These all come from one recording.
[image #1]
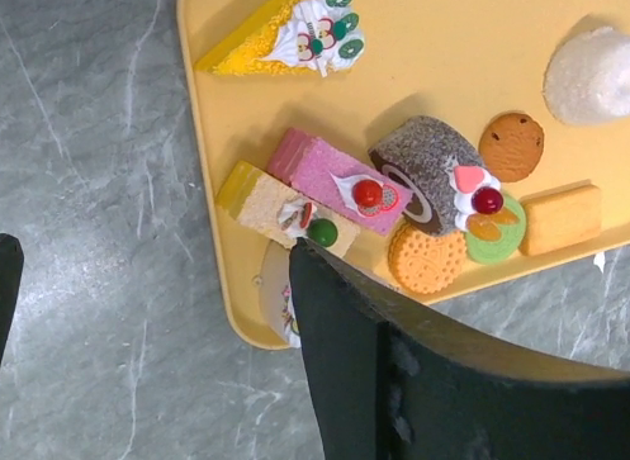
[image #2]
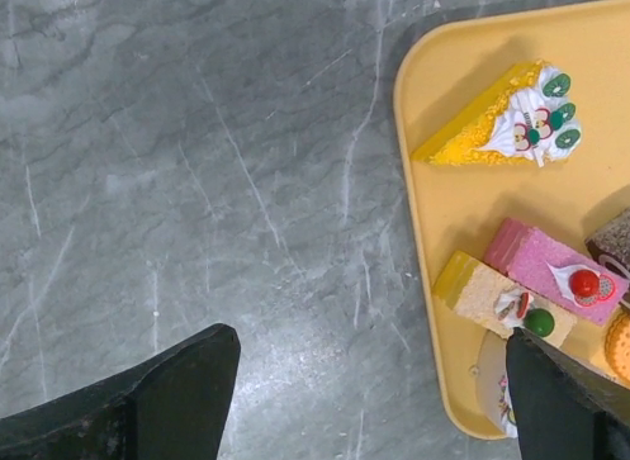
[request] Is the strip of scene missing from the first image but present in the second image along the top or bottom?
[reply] top
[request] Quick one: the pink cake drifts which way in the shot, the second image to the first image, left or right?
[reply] left
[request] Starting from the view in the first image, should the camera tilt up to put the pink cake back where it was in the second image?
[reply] yes
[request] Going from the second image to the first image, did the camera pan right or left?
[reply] right
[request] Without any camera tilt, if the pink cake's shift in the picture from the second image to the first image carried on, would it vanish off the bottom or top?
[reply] top
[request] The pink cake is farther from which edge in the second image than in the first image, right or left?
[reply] left
